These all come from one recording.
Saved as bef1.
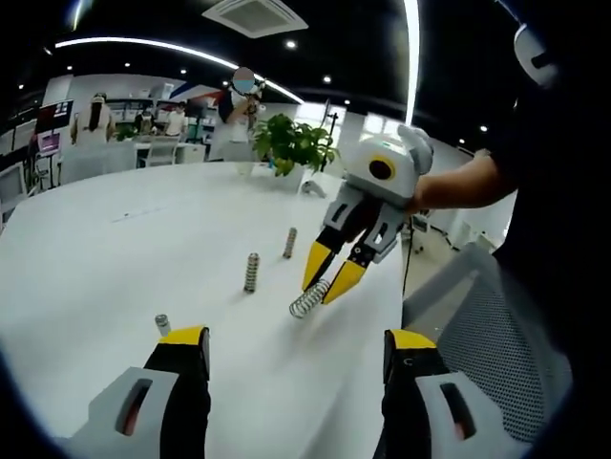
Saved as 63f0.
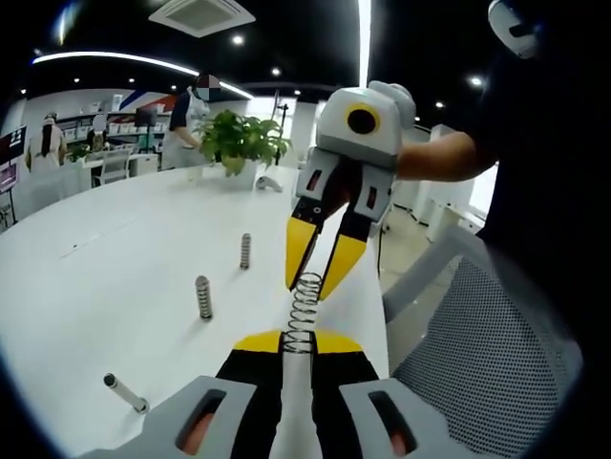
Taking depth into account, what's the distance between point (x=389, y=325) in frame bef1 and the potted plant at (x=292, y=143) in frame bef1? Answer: 733 millimetres
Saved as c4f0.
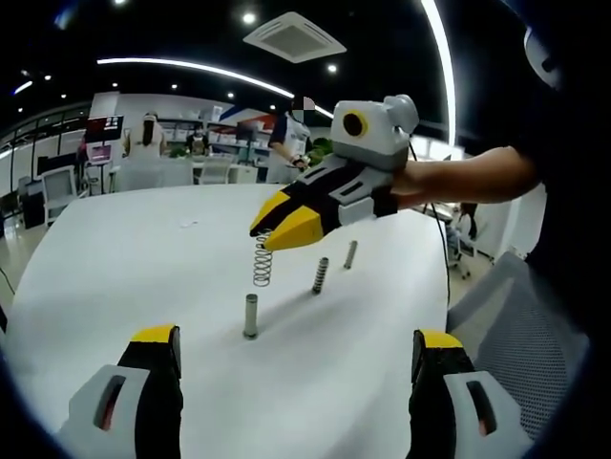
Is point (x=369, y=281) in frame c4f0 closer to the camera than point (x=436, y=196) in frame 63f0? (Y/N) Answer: Y
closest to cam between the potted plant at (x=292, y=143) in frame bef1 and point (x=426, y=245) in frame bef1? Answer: The potted plant at (x=292, y=143) in frame bef1
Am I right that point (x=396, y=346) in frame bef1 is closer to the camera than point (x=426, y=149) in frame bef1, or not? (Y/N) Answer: Y
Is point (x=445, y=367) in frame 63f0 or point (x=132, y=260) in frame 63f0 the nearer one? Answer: Point (x=445, y=367) in frame 63f0
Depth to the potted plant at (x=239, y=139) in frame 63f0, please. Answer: 670 millimetres
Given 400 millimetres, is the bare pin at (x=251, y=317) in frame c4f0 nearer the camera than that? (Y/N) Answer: Y
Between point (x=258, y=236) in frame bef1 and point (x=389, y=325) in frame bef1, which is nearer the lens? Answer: Point (x=389, y=325) in frame bef1
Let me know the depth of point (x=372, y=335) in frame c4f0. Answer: 231 millimetres
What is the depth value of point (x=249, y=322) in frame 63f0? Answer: 215 millimetres
